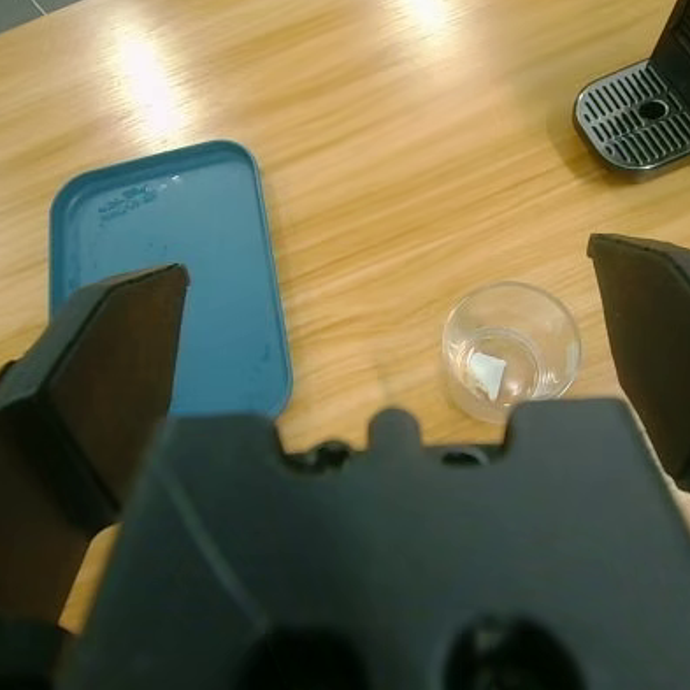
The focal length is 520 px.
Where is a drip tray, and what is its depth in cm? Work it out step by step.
Location: (632, 120)
Edges: (601, 80), (667, 166)
Size in pixels = sqrt((667 - 601)^2 + (166 - 80)^2) = 108 px
Physical size ≈ 8.2 cm
Distance from the camera = focal length * physical size / size in pixels = 520 * 8.2 / 108 = 39.5 cm
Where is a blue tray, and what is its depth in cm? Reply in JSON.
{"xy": [185, 206], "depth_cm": 41.5}
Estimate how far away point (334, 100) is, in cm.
43.8
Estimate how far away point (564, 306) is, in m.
0.359
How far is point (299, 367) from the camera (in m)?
0.365
